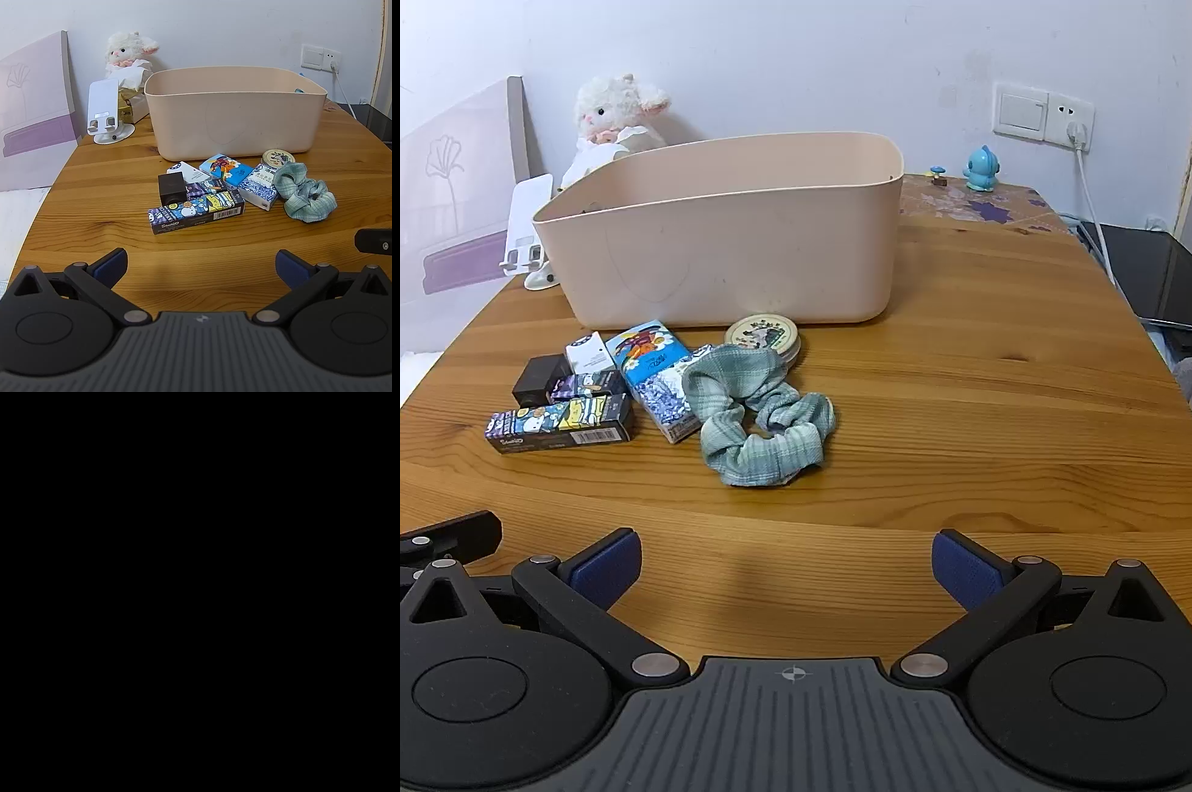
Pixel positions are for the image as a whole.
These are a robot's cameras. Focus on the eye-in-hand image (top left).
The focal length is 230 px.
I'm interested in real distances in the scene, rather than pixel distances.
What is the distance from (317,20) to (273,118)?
2.000 feet

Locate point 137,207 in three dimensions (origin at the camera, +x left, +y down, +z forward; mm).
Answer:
(79, 16, 294)

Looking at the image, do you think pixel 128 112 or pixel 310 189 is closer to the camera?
pixel 310 189

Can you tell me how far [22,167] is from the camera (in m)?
0.687

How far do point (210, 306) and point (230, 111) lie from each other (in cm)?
24.1

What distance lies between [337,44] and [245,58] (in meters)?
0.375

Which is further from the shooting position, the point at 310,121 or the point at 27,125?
the point at 27,125

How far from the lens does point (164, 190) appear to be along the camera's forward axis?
26.8cm

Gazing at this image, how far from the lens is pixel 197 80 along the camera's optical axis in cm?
43.2

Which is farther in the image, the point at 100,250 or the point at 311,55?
the point at 311,55

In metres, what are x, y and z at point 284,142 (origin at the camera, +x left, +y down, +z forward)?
(-0.143, -0.086, 0.337)

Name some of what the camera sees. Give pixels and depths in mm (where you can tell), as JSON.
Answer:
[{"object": "long cartoon-print box", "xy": [197, 212], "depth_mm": 250}, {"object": "small black box", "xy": [172, 188], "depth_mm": 269}, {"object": "round tin", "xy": [278, 158], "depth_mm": 324}, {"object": "white case", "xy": [187, 172]}, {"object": "green plaid scrunchie", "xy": [305, 191], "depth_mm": 272}, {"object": "beige plastic bin", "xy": [233, 120], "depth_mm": 300}]

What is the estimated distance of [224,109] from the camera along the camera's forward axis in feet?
0.937

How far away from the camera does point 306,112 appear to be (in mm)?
297

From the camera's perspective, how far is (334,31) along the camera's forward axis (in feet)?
1.728

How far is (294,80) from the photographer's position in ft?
1.287

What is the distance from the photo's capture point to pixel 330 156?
1.191ft

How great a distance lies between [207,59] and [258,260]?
2.125ft
